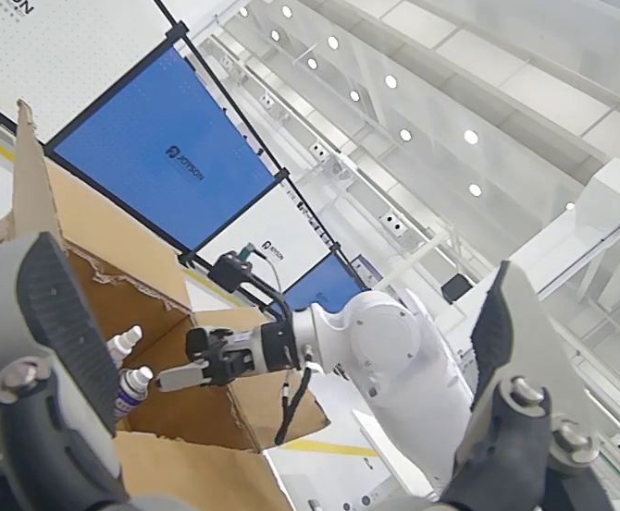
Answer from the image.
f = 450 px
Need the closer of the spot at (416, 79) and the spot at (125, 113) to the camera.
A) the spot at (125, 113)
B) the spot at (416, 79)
A

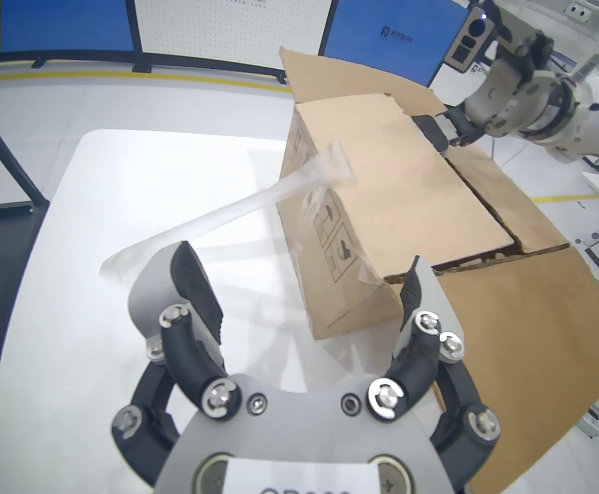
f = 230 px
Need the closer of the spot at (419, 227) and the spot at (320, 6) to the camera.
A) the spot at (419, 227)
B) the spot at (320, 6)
A

